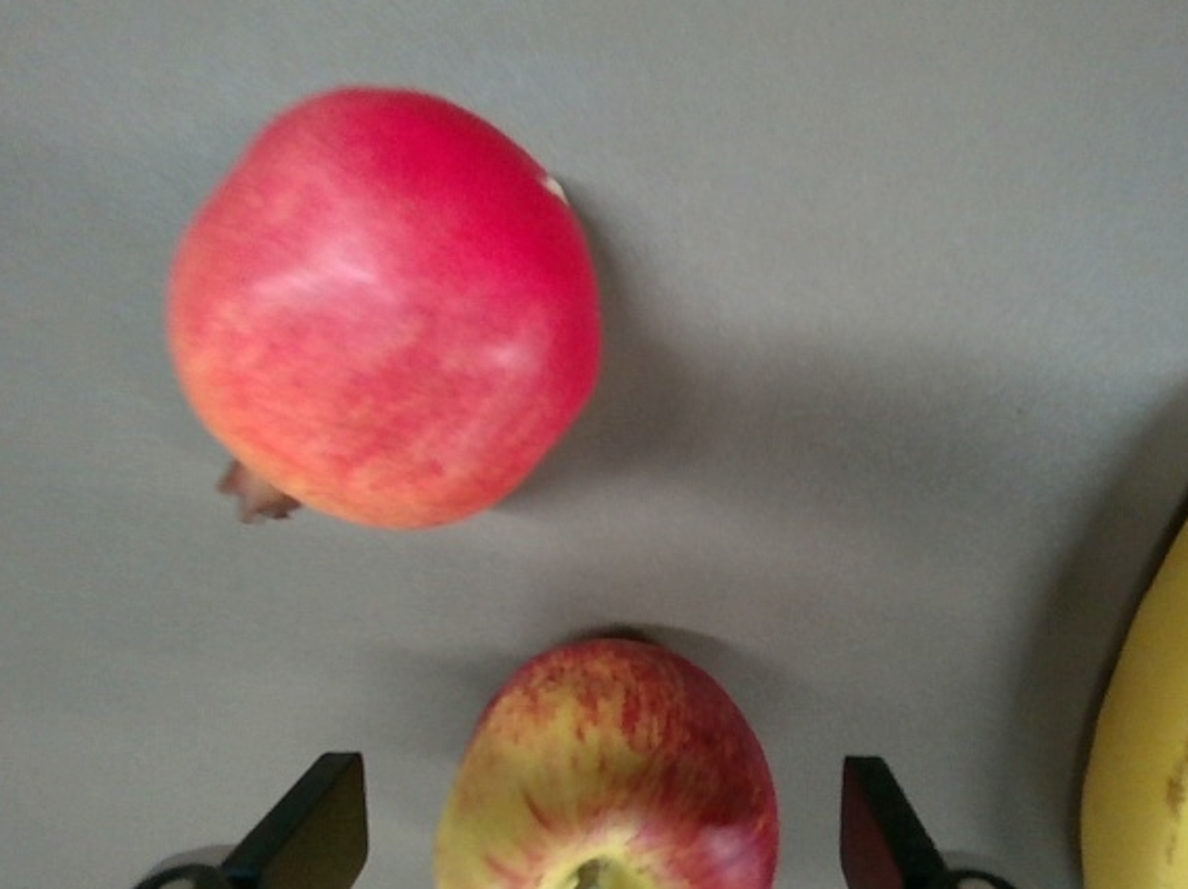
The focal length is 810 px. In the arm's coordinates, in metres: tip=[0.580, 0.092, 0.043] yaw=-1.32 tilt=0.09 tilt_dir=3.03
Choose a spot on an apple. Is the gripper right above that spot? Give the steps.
Apple: at (608, 839)
Going straight down, the gripper lands at: (603, 800)
Gap right in the image: about 0.002 m
Gap up in the image: about 0.000 m
Image right, in the arm's axes = (cos(yaw), sin(yaw)) = (cos(-1.32), sin(-1.32)) = (0.248, -0.969)
Image up, in the arm's axes = (-sin(yaw), cos(yaw)) = (0.969, 0.248)
Move = gap right * image right + gap up * image up = 0.002 * (0.248, -0.969) + 0.000 * (0.969, 0.248) = (0.000, -0.002) m
New position = tip + move = (0.580, 0.092) + (0.000, -0.002) = (0.580, 0.090) m
Distance to move = sqrt(0.000^2 + (-0.002)^2) = 0.002 m
Lined up (within 0.02 m)? 0.002 < 0.02, so yes
